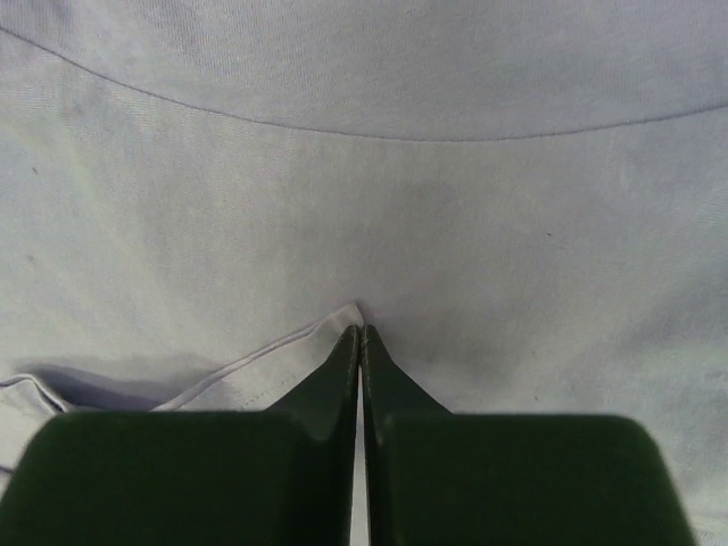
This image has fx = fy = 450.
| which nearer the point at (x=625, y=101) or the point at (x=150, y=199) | The point at (x=625, y=101) |
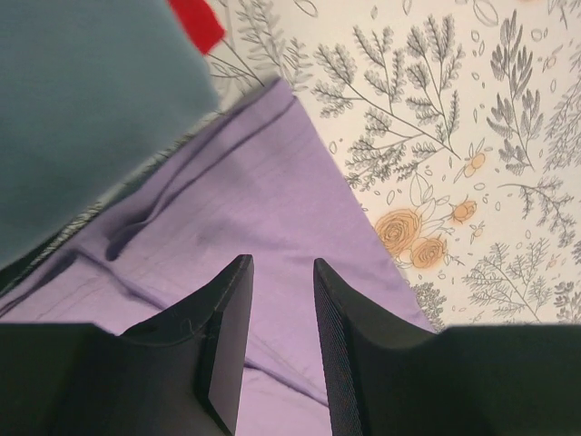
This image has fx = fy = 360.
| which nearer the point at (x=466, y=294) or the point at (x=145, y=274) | The point at (x=145, y=274) |
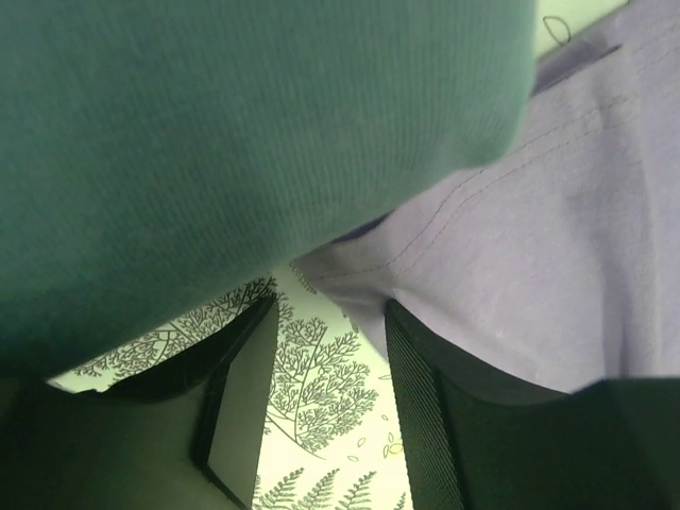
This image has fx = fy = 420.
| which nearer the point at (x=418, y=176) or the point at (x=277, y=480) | The point at (x=418, y=176) |
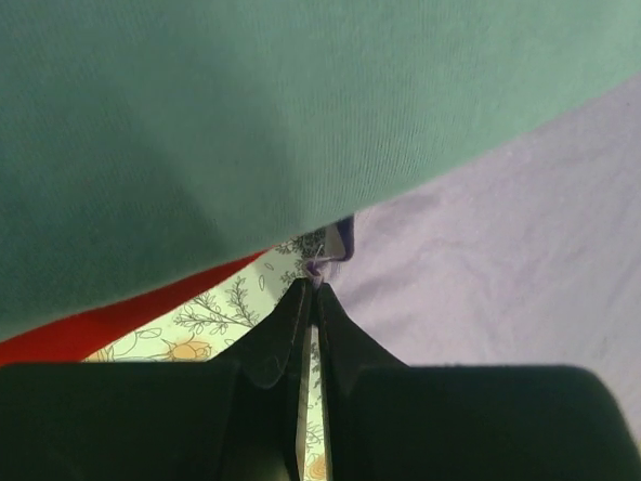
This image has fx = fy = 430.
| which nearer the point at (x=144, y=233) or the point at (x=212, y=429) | The point at (x=212, y=429) |
